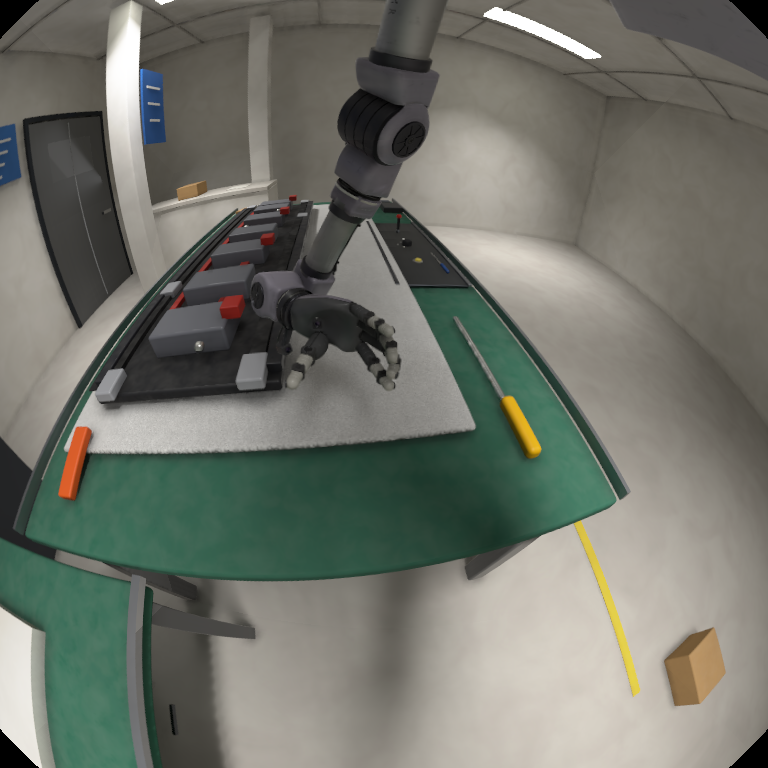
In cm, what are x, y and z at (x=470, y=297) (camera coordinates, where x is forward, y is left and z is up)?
(107.0, -31.4, 31.4)

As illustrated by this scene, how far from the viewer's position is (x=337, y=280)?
1.064 meters

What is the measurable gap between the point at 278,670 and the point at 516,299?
3333 millimetres

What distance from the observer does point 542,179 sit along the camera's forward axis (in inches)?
166.21

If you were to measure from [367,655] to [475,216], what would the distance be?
5706 mm

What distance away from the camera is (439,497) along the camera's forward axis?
1.691ft

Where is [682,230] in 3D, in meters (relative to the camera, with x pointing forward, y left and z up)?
(2.663, -4.415, 2.270)

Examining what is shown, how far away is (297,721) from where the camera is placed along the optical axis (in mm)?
599

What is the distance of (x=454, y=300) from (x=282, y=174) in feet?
14.111

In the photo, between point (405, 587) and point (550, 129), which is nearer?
point (405, 587)

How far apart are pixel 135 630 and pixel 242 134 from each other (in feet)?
17.112

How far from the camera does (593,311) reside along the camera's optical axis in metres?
2.913

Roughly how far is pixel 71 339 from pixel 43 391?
0.860 m

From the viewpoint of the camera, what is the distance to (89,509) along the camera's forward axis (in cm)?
40.1

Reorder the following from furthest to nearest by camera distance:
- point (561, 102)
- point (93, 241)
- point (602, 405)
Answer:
point (561, 102), point (93, 241), point (602, 405)

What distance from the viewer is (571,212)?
15.392 feet

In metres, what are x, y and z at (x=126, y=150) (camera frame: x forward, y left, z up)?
(1.493, 2.266, 2.055)

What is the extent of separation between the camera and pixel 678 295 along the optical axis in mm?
3049

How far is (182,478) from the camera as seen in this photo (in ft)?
1.632

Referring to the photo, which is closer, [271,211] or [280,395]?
[280,395]

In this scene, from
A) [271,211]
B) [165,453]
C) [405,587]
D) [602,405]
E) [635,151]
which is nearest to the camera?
[165,453]

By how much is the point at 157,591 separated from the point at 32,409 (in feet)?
7.388
